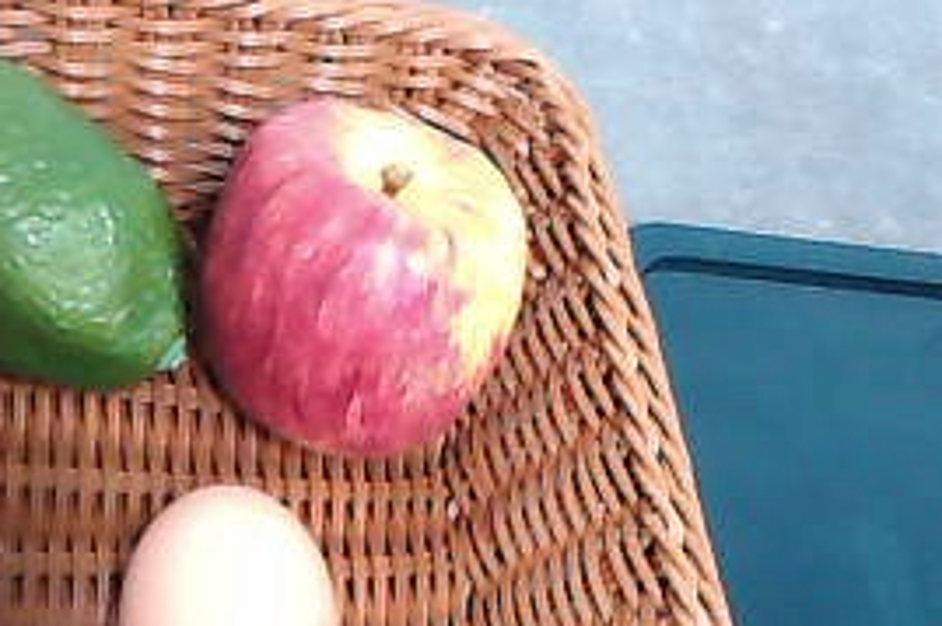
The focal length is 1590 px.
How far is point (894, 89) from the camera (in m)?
0.549
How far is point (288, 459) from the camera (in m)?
0.376
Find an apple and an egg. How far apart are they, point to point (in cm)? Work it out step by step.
Apple: at (369, 239), depth ~ 32.5 cm
Egg: at (229, 620), depth ~ 30.9 cm
Offset in the image plane ~ 8.2 cm
Depth offset = 32.5 - 30.9 = 1.6 cm
Total distance = sqrt(offset in the image plane**2 + depth offset**2) = sqrt(8.2**2 + 1.6**2) = 8.4 cm
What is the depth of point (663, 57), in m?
0.513
